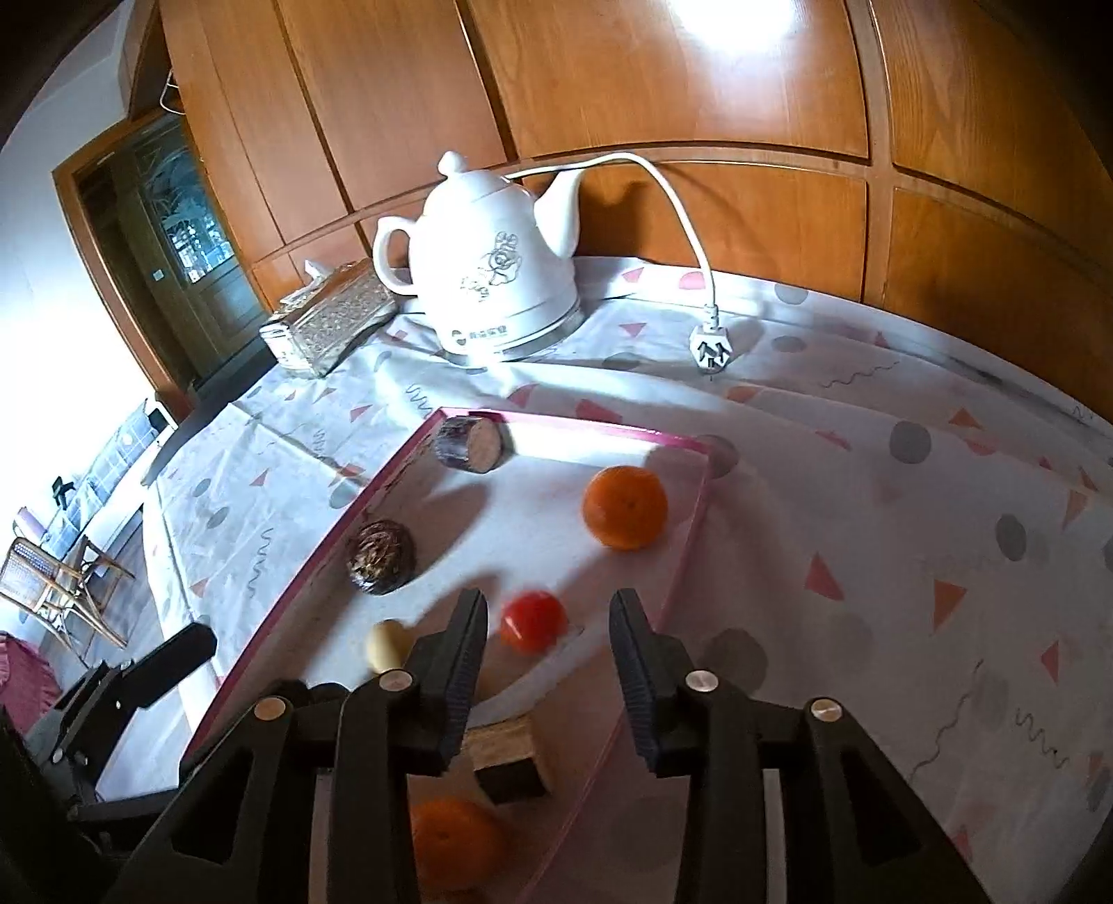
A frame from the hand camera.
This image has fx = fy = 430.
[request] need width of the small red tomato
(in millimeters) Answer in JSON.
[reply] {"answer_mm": 30}
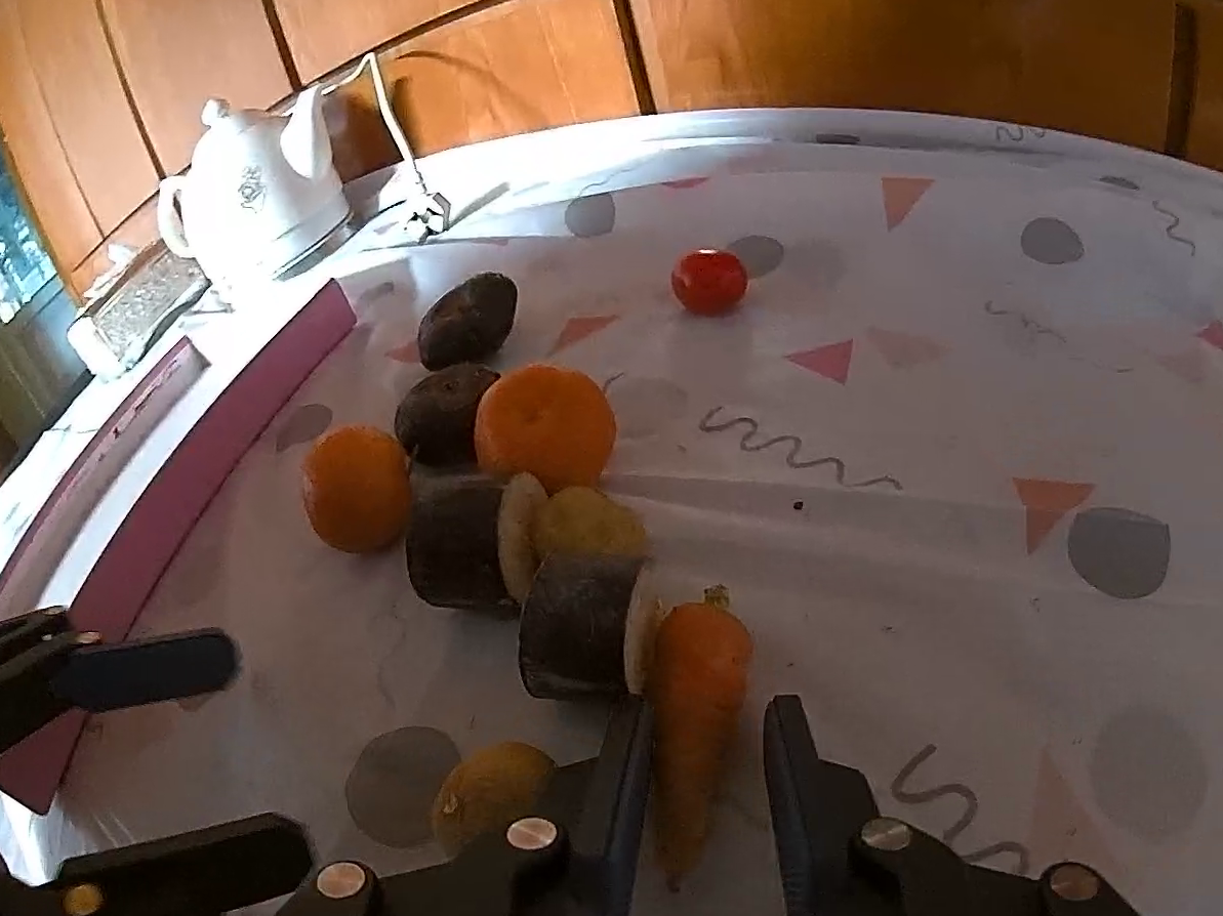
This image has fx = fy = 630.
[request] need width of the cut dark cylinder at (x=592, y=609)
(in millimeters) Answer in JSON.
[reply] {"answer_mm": 26}
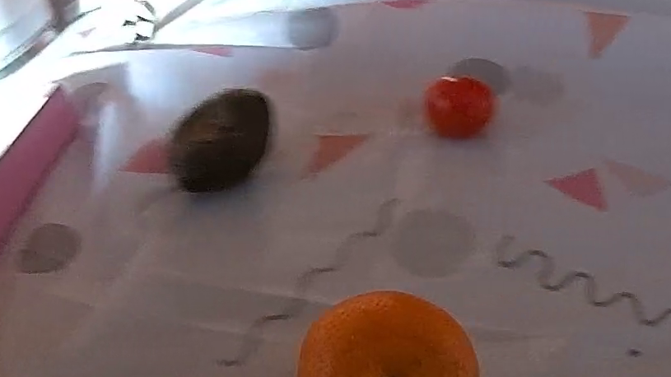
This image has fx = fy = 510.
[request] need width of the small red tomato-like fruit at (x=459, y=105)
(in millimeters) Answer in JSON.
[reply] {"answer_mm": 29}
